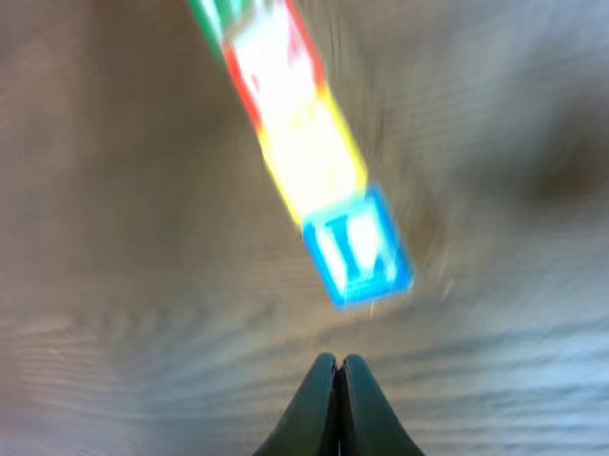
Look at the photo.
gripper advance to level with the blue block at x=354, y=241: 0.037 m
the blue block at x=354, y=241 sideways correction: right by 0.005 m
